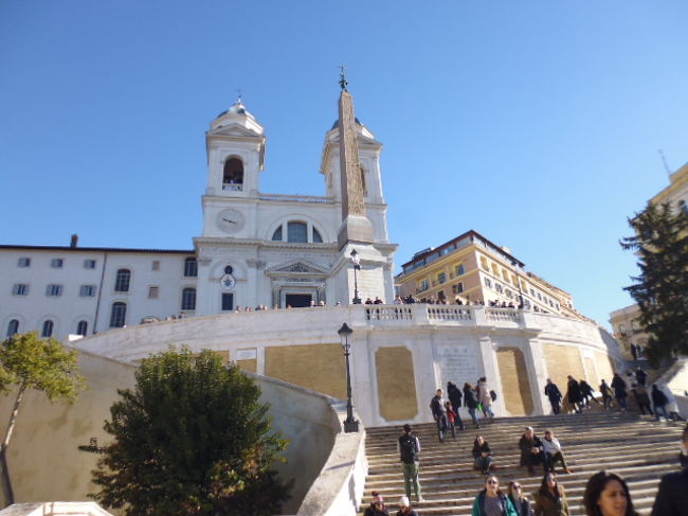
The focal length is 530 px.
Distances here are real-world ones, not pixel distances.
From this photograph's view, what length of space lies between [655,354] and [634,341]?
3443cm

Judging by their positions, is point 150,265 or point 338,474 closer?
point 338,474

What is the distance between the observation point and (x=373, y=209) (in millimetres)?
43688

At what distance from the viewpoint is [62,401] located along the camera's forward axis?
17078 millimetres

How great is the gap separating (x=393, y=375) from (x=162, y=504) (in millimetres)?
9993

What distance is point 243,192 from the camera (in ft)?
140

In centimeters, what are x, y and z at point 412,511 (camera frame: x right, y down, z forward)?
(89, 331, 698)

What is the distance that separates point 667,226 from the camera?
1063 inches

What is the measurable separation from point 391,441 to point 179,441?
5.19 m

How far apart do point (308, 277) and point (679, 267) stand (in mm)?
23263

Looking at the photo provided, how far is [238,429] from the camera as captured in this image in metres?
11.5

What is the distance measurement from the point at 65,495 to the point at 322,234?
29.5 m

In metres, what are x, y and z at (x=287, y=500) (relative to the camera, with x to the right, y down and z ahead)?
(-1.27, 5.42, 11.94)

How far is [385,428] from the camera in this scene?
48.1 ft

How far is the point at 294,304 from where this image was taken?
39.2 metres

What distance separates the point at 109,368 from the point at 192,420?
263 inches

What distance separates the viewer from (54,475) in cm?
1583

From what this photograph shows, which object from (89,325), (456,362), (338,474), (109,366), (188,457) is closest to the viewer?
(338,474)

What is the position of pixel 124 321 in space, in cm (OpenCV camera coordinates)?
(-1700, 492, 4134)

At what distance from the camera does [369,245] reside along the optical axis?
1000 inches

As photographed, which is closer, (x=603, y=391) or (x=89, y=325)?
(x=603, y=391)

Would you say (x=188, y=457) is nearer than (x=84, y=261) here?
Yes

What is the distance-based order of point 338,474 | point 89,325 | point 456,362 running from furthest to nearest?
point 89,325, point 456,362, point 338,474
